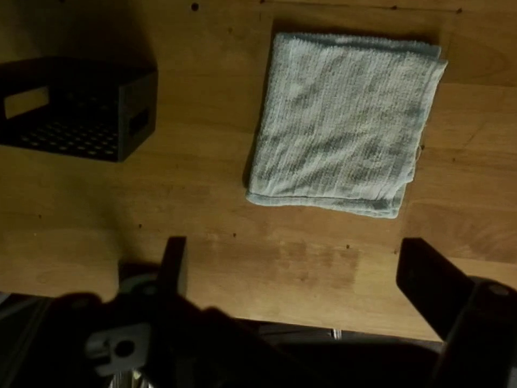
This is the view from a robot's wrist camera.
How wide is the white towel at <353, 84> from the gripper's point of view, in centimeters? 19.2 cm
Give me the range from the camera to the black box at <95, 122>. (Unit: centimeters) 48.4 cm
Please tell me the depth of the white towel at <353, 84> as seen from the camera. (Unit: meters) 0.465 m
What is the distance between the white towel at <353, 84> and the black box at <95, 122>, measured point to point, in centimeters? 31.3 cm
